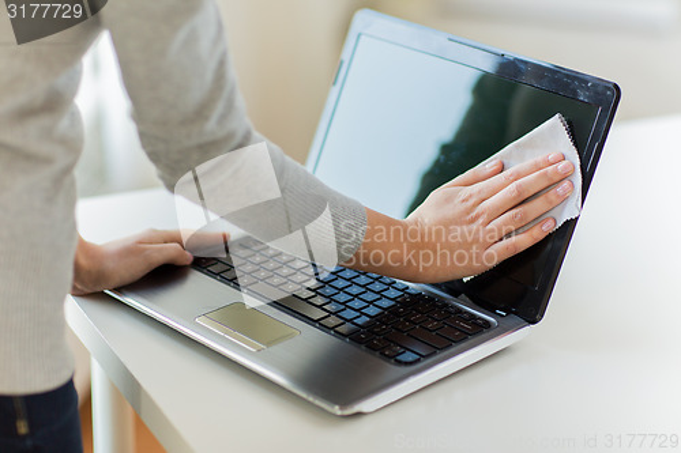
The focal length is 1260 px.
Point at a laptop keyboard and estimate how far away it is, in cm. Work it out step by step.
Pixel: (347, 304)
Edge pixels: (195, 260), (478, 333)
Size in the image = sqrt((478 - 195)**2 + (333 - 260)**2) = 292 px
Real size ~ 25.1 cm
Depth = focal length * real size / size in the image = 1260 * 25.1 / 292 = 108.3 cm
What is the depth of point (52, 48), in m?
0.86
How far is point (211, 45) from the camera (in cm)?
89.1
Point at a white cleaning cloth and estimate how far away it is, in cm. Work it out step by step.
Pixel: (538, 148)
Edge pixels: (535, 129), (567, 219)
Size in the image = sqrt((567 - 535)**2 + (219 - 129)**2) = 96 px
Real size ~ 8.4 cm
Depth = focal length * real size / size in the image = 1260 * 8.4 / 96 = 110.2 cm
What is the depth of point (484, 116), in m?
1.17
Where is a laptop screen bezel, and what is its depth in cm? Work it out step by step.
Pixel: (503, 70)
Edge pixels: (369, 10), (568, 244)
Size in the image = sqrt((568 - 369)**2 + (244 - 10)**2) = 307 px
Real size ~ 27.8 cm
Depth = focal length * real size / size in the image = 1260 * 27.8 / 307 = 114.1 cm
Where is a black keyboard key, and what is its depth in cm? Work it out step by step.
Pixel: (303, 308)
Edge pixels: (279, 299), (326, 316)
Size in the image = sqrt((326 - 279)**2 + (316 - 299)**2) = 50 px
Real size ~ 4.2 cm
Depth = focal length * real size / size in the image = 1260 * 4.2 / 50 = 105.8 cm
